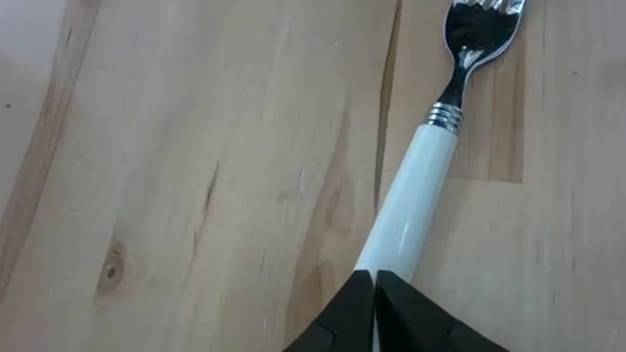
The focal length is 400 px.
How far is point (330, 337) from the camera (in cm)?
6.7
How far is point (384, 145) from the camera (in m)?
0.131
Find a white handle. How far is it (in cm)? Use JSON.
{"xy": [399, 233], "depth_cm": 11.3}
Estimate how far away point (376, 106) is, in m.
0.135
